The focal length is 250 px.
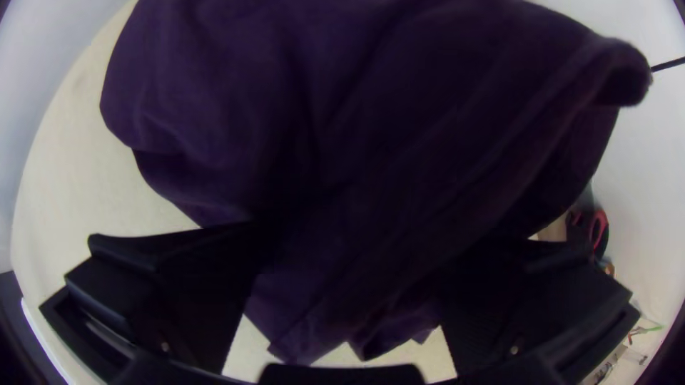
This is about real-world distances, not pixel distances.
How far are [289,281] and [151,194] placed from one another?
0.122m

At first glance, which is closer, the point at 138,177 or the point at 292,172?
the point at 292,172

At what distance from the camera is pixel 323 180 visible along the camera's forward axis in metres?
0.103

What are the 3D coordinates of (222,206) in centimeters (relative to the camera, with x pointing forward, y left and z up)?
(10.3, 5.6, -2.0)

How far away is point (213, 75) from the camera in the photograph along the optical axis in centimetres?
9.9

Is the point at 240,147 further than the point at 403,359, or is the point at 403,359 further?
the point at 403,359

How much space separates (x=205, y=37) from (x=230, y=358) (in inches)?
8.88

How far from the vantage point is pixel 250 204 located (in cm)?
10.2

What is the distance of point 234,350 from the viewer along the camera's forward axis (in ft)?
0.444

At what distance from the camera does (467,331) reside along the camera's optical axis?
0.201 feet

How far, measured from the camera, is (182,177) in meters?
0.105

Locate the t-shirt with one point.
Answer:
(342, 106)

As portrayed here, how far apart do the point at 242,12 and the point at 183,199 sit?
0.323 ft

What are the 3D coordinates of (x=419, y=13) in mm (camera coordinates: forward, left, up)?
(92, -34, 68)

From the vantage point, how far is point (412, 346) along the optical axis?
14.4cm

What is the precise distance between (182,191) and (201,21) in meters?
0.089

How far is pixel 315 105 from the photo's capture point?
100 mm

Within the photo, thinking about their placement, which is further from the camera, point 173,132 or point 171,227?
point 171,227
